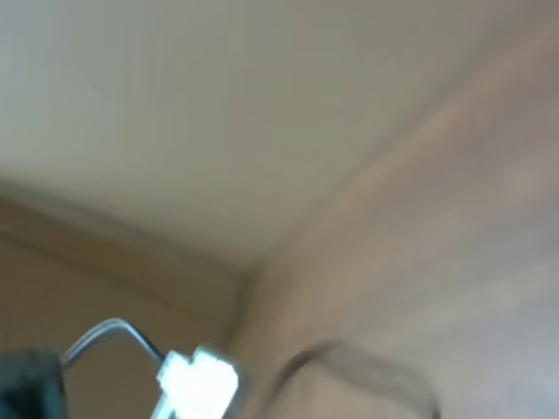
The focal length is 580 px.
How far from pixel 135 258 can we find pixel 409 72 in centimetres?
66.2

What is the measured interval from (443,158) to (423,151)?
0.164 feet

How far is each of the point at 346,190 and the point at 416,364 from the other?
1.159ft

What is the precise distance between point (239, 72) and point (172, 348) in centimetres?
57.9

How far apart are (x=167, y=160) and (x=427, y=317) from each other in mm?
509

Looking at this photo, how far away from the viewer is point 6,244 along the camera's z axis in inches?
41.00

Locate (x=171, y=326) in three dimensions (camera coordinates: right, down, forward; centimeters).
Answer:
(-20.6, 22.2, 107.2)

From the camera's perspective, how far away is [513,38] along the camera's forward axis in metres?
0.554

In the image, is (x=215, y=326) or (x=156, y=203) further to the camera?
(x=215, y=326)

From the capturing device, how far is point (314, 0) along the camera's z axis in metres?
0.579

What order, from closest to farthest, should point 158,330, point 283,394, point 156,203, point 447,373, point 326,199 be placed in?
point 447,373, point 283,394, point 326,199, point 156,203, point 158,330

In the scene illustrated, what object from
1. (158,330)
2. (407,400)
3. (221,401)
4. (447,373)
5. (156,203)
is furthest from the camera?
(158,330)

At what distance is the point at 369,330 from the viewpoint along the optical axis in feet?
1.903

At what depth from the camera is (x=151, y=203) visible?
1002mm

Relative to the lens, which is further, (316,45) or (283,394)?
(283,394)

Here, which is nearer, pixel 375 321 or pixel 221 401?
pixel 221 401

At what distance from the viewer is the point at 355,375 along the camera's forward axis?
57.0 cm

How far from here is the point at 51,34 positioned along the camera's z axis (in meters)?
0.698

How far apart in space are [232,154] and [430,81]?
303mm

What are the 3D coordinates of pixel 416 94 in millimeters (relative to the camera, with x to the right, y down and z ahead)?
(146, -124, 655)

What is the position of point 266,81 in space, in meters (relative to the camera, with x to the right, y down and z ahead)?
(-0.018, -0.148, 0.689)

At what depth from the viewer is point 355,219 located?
2.398 ft

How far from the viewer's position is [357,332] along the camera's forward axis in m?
0.603
